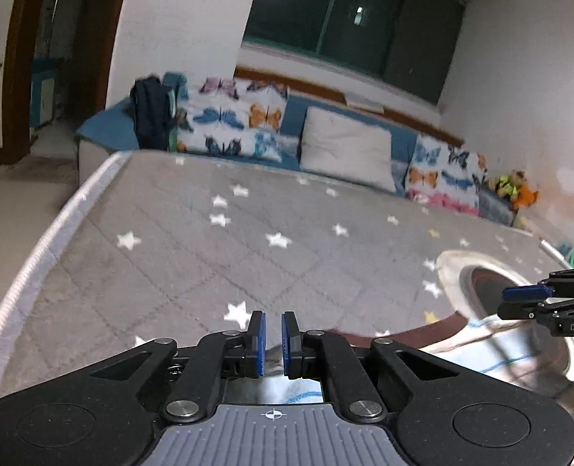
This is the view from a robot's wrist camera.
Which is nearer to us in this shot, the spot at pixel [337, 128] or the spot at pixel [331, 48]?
the spot at pixel [337, 128]

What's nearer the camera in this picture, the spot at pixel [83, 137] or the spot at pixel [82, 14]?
the spot at pixel [83, 137]

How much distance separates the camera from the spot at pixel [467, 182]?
approx. 199 centimetres

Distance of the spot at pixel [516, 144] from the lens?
approx. 193 centimetres

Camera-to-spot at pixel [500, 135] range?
approx. 210 centimetres

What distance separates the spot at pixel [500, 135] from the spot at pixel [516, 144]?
approx. 20 centimetres

